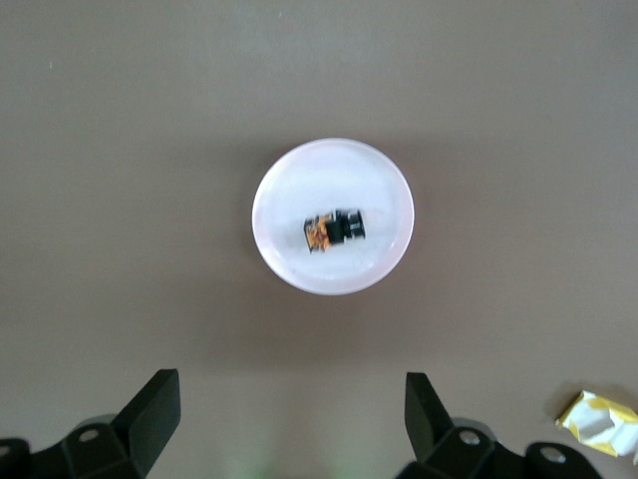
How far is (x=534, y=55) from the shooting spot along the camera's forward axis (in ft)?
1.325

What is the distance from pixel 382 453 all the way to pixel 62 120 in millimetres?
622

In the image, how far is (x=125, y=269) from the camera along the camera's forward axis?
47.7 cm

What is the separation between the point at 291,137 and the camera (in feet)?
1.401

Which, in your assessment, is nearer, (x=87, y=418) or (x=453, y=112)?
(x=453, y=112)

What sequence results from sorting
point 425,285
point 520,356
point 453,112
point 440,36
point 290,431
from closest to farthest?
point 440,36, point 453,112, point 425,285, point 520,356, point 290,431

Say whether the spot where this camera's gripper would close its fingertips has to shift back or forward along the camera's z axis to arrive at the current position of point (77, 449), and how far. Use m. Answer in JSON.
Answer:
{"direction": "back", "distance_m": 0.066}

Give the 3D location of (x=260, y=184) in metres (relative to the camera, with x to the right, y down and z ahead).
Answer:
(-0.069, -0.065, 0.444)

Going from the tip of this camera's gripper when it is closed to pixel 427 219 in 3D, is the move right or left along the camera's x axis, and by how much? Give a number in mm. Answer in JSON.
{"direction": "right", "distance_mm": 138}

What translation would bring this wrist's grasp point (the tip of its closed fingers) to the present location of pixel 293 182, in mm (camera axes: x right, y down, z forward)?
(-21, -127, 277)

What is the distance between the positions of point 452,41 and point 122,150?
14.72 inches

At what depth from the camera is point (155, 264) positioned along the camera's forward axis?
47.5 cm

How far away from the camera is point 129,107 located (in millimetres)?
411

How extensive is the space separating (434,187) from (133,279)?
0.386 meters

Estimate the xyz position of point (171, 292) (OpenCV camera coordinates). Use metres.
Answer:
(-0.190, 0.066, 0.489)

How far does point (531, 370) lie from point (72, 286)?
63.2 centimetres

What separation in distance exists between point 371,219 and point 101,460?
0.391 meters

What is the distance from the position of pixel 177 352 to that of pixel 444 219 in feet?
1.279

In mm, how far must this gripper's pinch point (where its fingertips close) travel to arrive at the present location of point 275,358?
382

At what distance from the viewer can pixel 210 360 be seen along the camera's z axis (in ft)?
1.729

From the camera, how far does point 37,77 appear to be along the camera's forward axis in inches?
15.68

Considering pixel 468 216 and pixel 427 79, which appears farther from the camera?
pixel 468 216

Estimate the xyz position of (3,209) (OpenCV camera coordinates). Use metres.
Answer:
(-0.370, -0.037, 0.445)

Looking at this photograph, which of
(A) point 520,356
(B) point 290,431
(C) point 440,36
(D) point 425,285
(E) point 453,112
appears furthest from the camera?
(B) point 290,431

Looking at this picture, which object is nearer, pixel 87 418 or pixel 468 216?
pixel 468 216

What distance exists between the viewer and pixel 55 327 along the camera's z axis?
0.502 m

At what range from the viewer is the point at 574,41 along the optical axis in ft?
1.312
